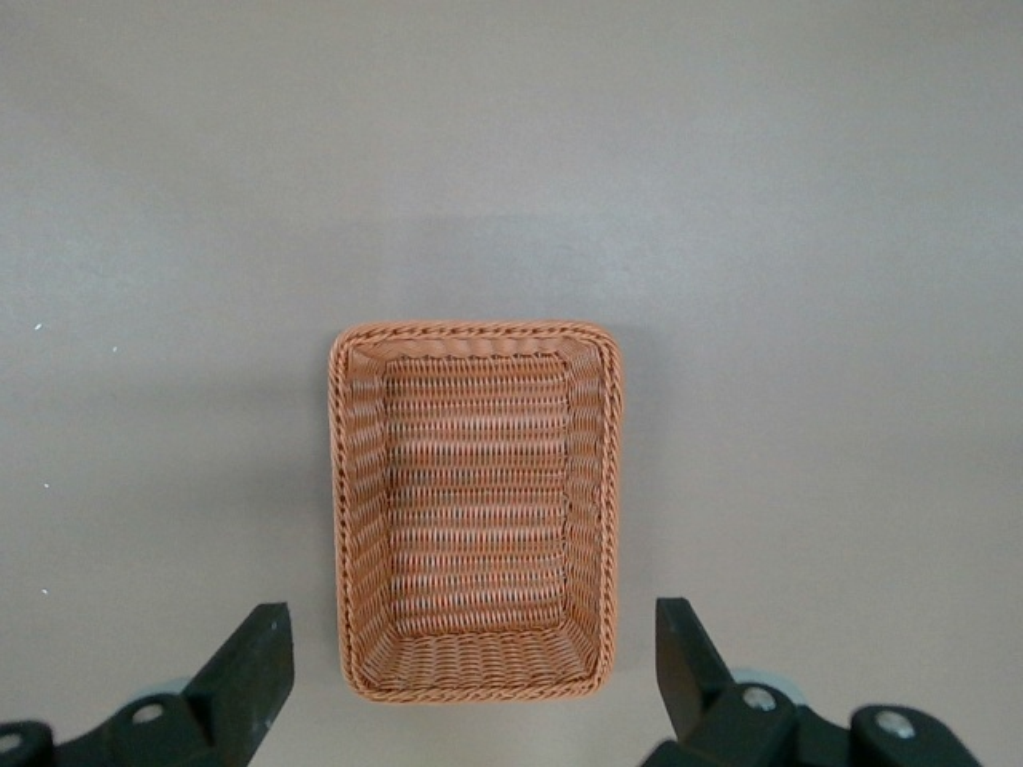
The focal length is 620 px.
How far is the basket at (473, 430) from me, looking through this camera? Around 57.6 cm.
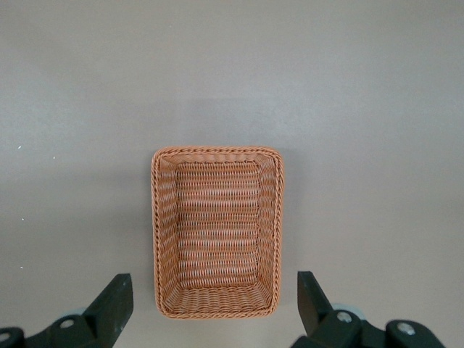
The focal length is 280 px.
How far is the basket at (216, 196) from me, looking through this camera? Around 57.7 cm.
